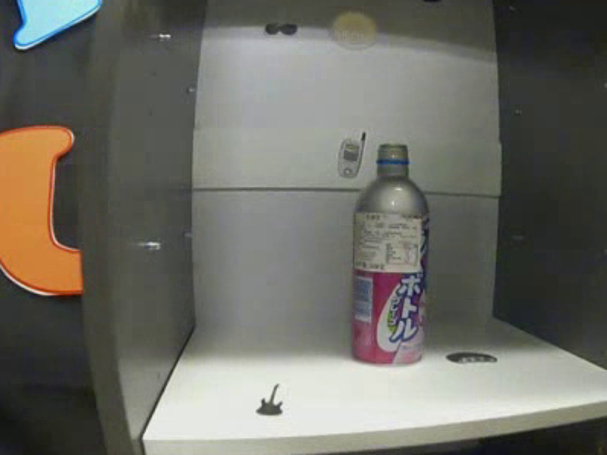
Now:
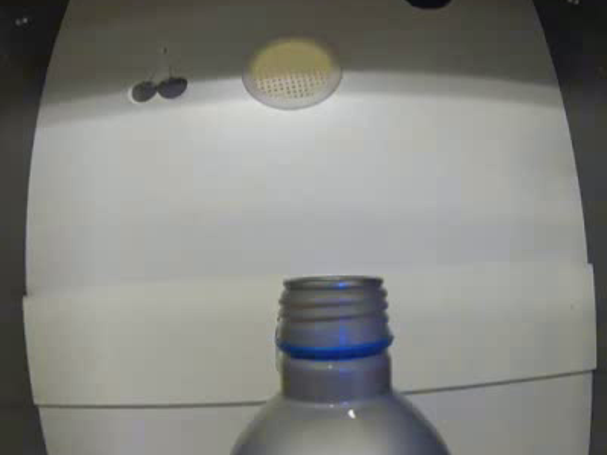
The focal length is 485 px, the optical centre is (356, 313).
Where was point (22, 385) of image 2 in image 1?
[188, 177]
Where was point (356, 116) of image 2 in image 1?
[385, 58]
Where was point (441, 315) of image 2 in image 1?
[420, 158]
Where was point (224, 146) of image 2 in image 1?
[318, 65]
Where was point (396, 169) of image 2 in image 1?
[404, 87]
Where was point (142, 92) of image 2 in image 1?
[270, 29]
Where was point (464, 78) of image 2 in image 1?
[444, 44]
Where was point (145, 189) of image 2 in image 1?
[274, 81]
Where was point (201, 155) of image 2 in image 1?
[306, 68]
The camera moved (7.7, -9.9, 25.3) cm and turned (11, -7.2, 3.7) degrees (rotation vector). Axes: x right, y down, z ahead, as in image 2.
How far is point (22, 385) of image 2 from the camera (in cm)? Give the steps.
Same point in image 1: (188, 177)
Lens distortion: too large to triangulate
Depth: about 22.8 cm
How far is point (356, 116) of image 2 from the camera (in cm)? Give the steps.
Same point in image 1: (385, 58)
Lens distortion: too large to triangulate
Depth: about 25.4 cm
